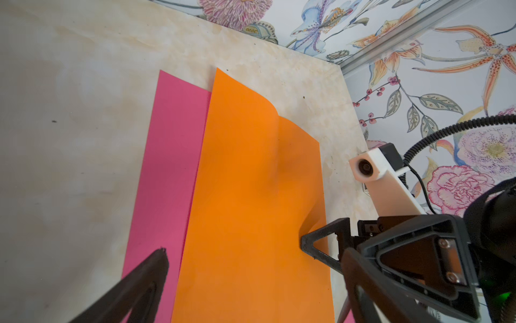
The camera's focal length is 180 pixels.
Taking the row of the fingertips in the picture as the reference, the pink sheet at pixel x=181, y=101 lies above it.
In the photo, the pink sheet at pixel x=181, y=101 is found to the left of the gripper.
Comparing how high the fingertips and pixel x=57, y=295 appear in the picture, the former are higher.
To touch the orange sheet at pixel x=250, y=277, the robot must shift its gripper 0.5 centimetres to the left, 7.2 centimetres down and 3.5 centimetres forward.
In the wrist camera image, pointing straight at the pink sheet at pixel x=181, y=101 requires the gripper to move up.
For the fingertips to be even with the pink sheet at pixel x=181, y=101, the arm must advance 9.6 centimetres.
